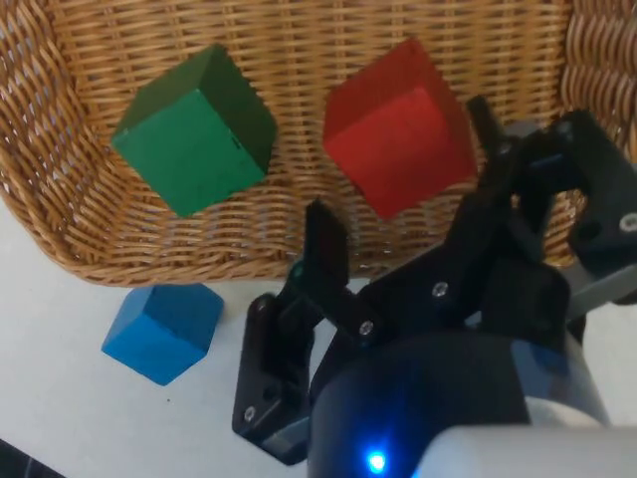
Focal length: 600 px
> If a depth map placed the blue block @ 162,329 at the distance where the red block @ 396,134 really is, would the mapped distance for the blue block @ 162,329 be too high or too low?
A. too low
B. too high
A
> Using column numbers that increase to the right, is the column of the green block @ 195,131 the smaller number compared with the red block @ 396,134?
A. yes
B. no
A
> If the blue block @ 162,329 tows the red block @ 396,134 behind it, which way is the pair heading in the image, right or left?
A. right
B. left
B
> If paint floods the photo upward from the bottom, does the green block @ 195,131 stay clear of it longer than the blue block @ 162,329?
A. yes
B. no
A
